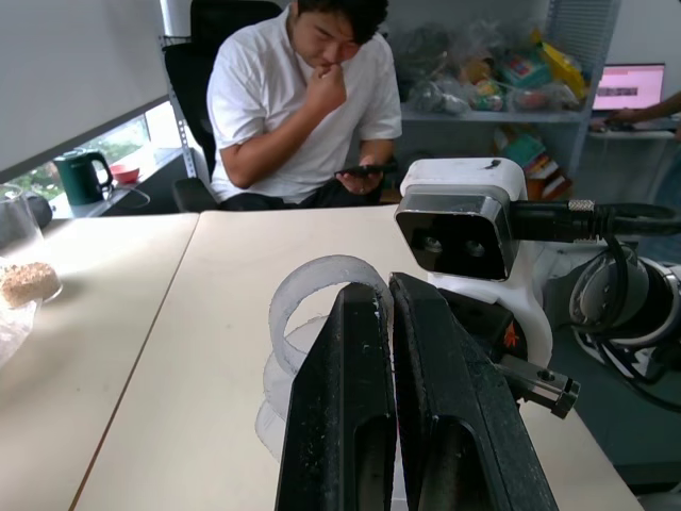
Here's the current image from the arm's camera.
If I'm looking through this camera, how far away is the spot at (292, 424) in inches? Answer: 2.4 in
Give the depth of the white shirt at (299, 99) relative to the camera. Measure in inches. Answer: 39.0 in
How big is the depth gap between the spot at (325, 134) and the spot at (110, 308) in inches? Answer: 23.4 in
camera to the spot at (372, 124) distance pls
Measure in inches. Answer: 44.8 in
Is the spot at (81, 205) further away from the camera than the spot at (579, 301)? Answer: yes
